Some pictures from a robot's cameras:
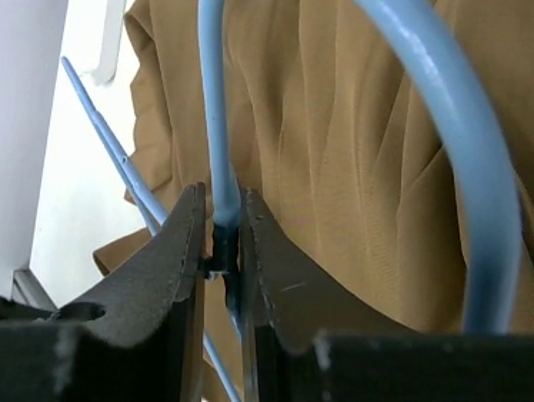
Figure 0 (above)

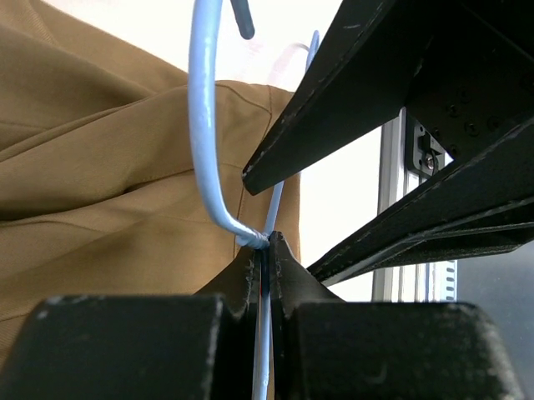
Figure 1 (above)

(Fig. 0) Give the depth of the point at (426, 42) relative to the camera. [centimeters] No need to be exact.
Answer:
Close to 7 cm.
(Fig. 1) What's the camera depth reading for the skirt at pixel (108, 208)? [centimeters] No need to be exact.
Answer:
16 cm from the camera.
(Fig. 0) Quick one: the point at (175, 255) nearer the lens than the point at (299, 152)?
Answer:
Yes
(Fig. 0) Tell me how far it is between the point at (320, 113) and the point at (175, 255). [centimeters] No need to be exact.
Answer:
Looks like 22 cm.
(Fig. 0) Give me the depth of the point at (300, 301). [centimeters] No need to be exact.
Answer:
Its depth is about 8 cm.
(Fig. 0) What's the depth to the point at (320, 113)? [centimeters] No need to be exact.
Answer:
Maybe 31 cm.
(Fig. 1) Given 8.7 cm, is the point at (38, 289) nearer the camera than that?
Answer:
No
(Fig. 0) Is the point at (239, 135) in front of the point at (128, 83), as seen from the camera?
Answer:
Yes
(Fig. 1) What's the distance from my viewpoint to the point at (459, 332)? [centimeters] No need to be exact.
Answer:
Around 3 cm.
